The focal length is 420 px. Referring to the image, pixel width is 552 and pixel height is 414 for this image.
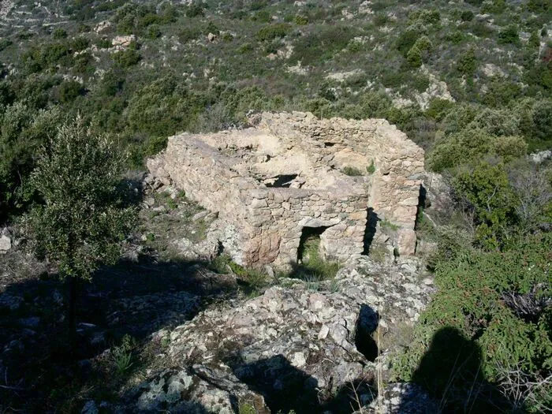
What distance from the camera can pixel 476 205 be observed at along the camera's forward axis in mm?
10219

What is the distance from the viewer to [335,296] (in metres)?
6.03

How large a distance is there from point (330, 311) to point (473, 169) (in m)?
9.67

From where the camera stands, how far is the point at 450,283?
4.83 metres

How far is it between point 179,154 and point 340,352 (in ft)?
27.7

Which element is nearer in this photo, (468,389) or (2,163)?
(468,389)

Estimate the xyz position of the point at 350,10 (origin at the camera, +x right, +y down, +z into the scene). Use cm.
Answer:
(769, -2026, 4328)

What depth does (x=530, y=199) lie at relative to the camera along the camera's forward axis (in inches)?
399

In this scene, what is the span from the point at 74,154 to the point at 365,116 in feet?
62.6

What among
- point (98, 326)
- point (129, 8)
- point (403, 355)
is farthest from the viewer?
point (129, 8)

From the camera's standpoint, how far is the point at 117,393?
4.26m

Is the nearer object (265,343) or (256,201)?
(265,343)

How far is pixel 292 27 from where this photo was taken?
3912 cm

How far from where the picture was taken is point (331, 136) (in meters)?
13.0

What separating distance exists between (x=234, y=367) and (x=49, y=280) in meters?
4.74

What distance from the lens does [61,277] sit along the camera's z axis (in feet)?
17.7

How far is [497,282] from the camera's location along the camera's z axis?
4.48m

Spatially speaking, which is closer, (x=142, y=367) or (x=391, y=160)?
(x=142, y=367)

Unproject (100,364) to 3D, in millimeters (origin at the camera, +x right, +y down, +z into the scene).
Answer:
(-2295, 2063, 5488)

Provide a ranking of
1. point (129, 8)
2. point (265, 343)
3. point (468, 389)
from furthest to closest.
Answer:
1. point (129, 8)
2. point (265, 343)
3. point (468, 389)

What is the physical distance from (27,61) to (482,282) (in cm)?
3889

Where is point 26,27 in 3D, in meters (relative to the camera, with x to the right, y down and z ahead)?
(-28.94, -20.85, 48.66)

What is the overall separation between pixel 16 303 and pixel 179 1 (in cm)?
5238
